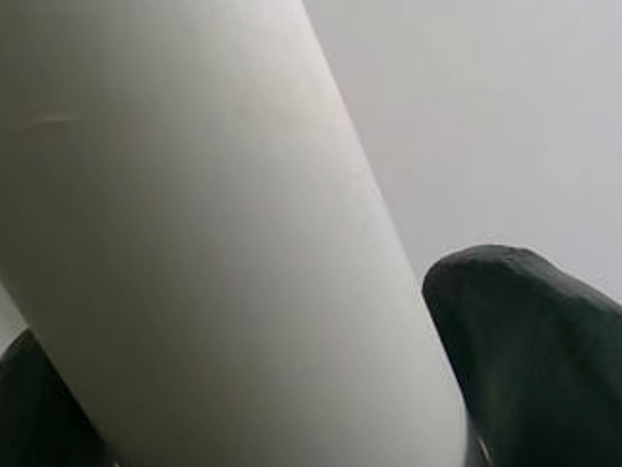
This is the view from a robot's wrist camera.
From the lens, the spot at pixel [309, 268] is about six centimetres away.
As far as I can tell, the spot at pixel [8, 29] is five centimetres from the camera.
The distance from the camera to the spot at pixel [288, 123] is six centimetres.
Measured from the camera, the spot at pixel [171, 395] is six centimetres away.
In the real scene, the spot at pixel [8, 29] and the spot at pixel [309, 268] are separated by three centimetres, point to point.
From the spot at pixel [108, 353] to the spot at pixel [288, 123] it is two centimetres.
The range from the camera to the spot at pixel [144, 316] is six centimetres.
